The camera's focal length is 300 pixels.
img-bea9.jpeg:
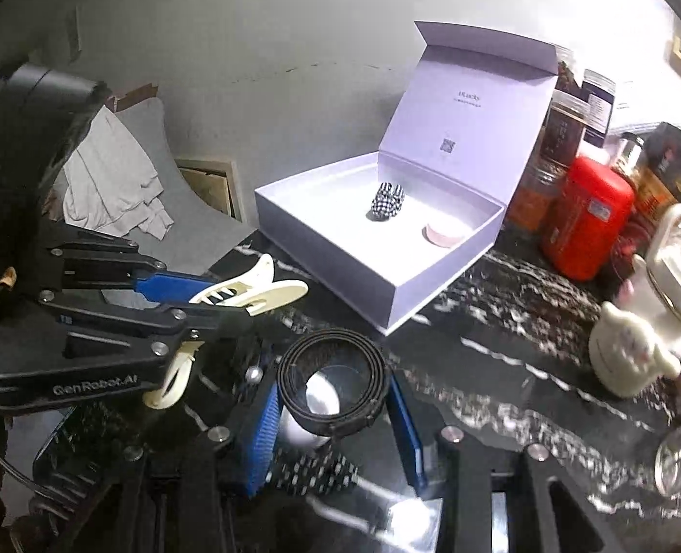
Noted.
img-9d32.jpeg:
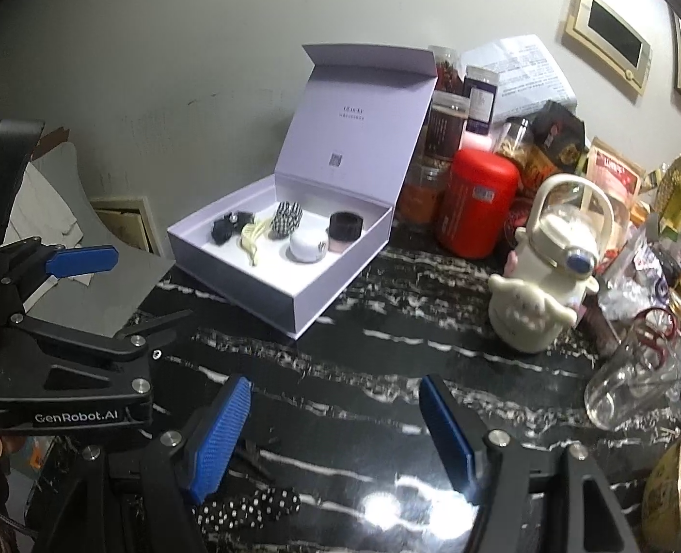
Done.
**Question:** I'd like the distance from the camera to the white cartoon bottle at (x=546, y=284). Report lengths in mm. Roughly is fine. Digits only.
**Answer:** 233

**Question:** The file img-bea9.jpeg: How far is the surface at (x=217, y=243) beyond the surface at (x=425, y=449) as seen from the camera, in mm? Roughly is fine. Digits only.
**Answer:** 765

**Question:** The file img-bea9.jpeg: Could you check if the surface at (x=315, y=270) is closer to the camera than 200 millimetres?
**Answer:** No

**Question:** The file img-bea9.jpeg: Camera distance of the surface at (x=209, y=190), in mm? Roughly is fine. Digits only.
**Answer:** 935

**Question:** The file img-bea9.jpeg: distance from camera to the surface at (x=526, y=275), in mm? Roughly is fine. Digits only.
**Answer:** 324

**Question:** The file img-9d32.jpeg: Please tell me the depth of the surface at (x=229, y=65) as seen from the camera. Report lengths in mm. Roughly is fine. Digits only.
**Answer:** 507

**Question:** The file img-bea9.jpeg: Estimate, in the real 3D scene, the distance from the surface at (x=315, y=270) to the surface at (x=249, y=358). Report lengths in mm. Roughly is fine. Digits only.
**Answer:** 135

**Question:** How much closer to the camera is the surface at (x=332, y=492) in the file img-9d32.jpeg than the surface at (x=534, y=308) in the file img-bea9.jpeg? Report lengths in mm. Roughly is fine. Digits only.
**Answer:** 100

